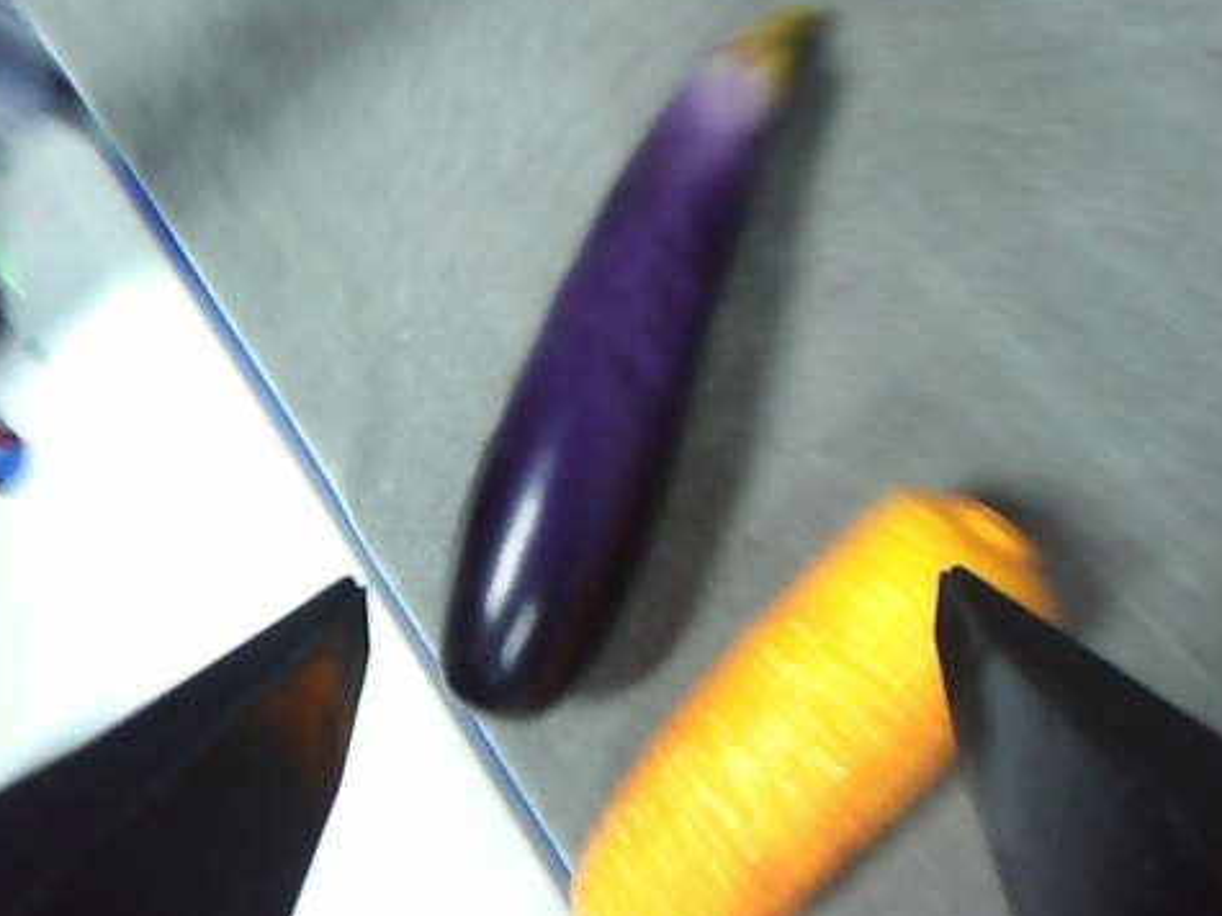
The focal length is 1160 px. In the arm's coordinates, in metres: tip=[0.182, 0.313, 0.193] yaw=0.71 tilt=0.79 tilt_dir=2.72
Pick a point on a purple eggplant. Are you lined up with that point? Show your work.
Purple eggplant: pixel (569, 477)
Spot straight below the gripper: (892, 664)
Error right in the picture ~ -0.072 m
Error up in the picture ~ 0.042 m
Picture right, in the arm's axes = (cos(yaw), sin(yaw)) = (cos(0.71), sin(0.71)) = (0.758, 0.652)
Picture up, in the arm's axes = (-sin(yaw), cos(yaw)) = (-0.652, 0.758)
Move = error right * picture right + error up * picture up = -0.072 * (0.758, 0.652) + 0.042 * (-0.652, 0.758) = (-0.082, -0.015) m
New position = tip + move = (0.182, 0.313) + (-0.082, -0.015) = (0.100, 0.298) m
Distance to move = sqrt((-0.082)**2 + (-0.015)**2) = 0.083 m
Lined up (within 0.02 m)? 0.083 >= 0.02, so no
